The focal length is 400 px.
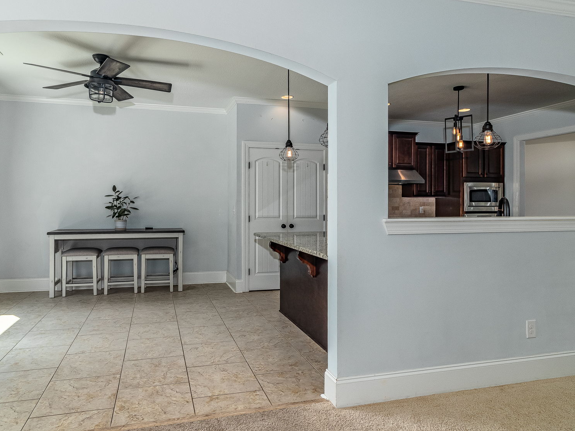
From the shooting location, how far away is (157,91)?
474 centimetres

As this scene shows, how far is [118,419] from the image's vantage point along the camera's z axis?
2.10 m

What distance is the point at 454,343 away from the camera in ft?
8.63

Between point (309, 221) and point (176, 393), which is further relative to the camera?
point (309, 221)

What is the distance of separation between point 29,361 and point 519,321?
11.3 ft

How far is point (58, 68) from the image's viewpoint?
376cm

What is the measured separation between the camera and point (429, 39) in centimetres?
252

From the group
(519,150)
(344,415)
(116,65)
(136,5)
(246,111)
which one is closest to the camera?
(136,5)

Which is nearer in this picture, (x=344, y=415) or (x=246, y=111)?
(x=344, y=415)

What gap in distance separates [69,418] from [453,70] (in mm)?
3049

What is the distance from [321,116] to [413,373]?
12.7 ft

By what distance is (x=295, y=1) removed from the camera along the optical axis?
2.24 meters

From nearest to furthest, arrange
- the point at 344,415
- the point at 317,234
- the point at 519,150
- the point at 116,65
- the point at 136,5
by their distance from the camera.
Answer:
the point at 136,5, the point at 344,415, the point at 116,65, the point at 317,234, the point at 519,150

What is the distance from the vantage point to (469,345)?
2671mm

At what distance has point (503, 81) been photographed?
14.8 ft

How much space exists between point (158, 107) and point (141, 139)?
0.51 m

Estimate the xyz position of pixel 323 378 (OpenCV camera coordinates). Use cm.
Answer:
(23, 110, 275)

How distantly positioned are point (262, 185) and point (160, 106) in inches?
71.5

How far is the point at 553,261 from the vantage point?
2896 millimetres

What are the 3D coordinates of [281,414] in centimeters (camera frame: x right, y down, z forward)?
(-4, 111, 224)

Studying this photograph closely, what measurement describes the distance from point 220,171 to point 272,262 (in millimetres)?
1538

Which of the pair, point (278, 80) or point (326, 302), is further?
point (278, 80)

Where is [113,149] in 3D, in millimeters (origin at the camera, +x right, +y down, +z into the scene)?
(-2413, -909, 5254)
